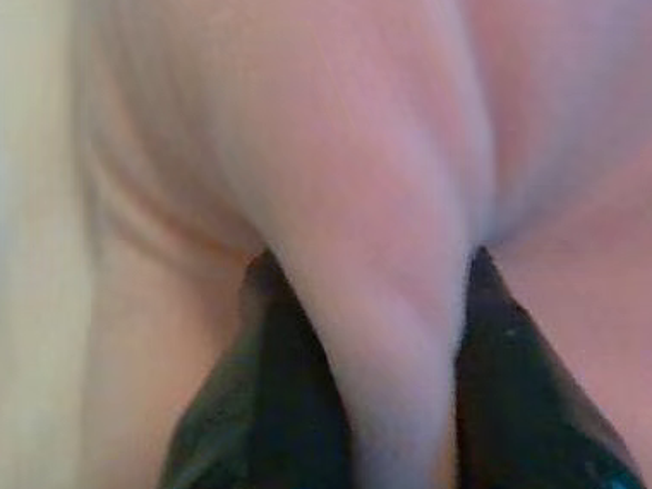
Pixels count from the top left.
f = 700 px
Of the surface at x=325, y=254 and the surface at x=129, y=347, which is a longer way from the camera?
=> surface at x=129, y=347
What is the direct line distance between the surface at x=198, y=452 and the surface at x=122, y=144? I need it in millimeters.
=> 61
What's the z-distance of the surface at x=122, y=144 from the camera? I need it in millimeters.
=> 108
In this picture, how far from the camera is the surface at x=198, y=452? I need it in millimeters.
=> 61
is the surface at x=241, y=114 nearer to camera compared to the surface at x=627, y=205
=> Yes
